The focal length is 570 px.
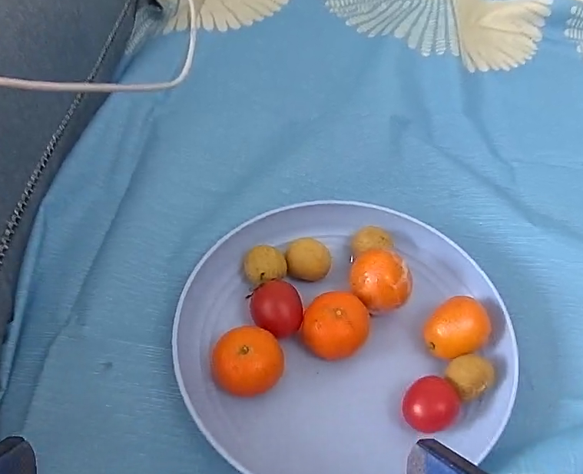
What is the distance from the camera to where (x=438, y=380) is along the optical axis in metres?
0.29

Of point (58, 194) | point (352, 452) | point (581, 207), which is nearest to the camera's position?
point (352, 452)

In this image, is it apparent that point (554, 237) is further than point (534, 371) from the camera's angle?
Yes

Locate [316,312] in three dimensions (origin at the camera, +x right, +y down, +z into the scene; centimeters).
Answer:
(1.3, 4.0, 30.6)

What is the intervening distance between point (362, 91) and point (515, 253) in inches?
7.26

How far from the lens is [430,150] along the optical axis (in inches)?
16.88

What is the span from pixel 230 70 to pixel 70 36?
0.487ft

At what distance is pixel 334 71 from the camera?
487 millimetres

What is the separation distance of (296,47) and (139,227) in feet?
0.81

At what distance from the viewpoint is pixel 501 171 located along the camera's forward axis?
0.43 m

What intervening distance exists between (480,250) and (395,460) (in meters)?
0.16

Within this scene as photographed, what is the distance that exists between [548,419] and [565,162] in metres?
0.23

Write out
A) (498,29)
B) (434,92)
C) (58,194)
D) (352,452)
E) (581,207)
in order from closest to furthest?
(352,452) < (58,194) < (581,207) < (434,92) < (498,29)

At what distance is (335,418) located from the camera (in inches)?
11.46

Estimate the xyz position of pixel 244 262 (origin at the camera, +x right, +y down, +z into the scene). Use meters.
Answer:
(-0.028, 0.015, 0.336)

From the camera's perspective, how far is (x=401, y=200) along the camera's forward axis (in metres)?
0.40

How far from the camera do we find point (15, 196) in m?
0.33

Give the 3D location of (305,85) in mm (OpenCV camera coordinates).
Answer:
(13, -129, 474)

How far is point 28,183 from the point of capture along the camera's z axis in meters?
0.34

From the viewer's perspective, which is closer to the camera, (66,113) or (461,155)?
(66,113)

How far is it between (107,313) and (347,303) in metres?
0.14

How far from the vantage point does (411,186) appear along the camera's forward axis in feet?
1.33

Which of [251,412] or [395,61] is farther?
[395,61]
